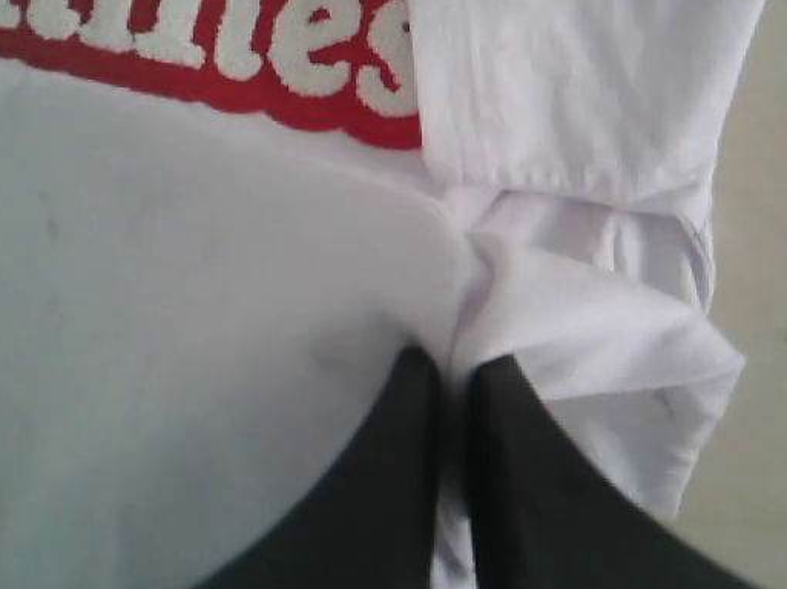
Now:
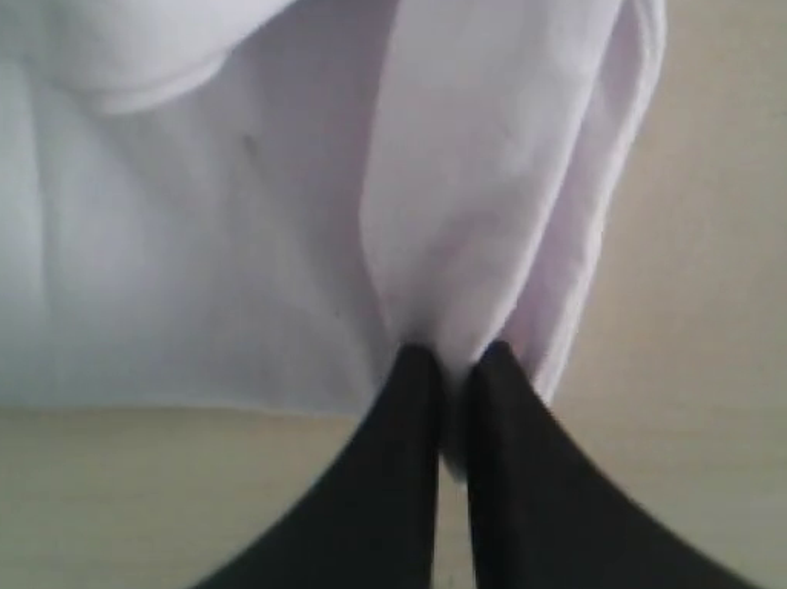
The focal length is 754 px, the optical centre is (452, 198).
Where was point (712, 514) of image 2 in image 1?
[702, 541]
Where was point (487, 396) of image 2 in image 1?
on the gripper
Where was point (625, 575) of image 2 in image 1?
on the gripper
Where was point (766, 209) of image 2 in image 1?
[740, 383]
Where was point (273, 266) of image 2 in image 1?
hidden
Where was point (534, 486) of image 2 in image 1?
on the gripper
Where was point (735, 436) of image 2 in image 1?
[717, 498]
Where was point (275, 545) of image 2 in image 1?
on the gripper
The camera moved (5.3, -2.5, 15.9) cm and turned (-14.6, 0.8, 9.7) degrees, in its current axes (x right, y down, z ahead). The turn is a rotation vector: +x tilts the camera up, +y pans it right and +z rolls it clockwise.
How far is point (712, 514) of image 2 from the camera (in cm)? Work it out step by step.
Match in image 1: (702, 541)
Lens distortion: small
With the camera's turn undone = (702, 541) rotated by (14.6, -0.8, -9.7) degrees = (708, 288)
Shift in y = 288 − 514 = -226 px
Pixels from centre = 288 − 198 = 90 px
Depth = (focal length × move down − pixels from centre × move ahead) ÷ shift = (754 × (-2.5) − 90 × 15.9) ÷ (-226) = (-1885 − 1431) ÷ (-226) = -3316 ÷ (-226) = 14.7 cm
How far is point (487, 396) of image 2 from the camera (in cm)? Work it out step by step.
Match in image 1: it moves with the camera, so can't triangulate
Depth ≈ 9.8 cm
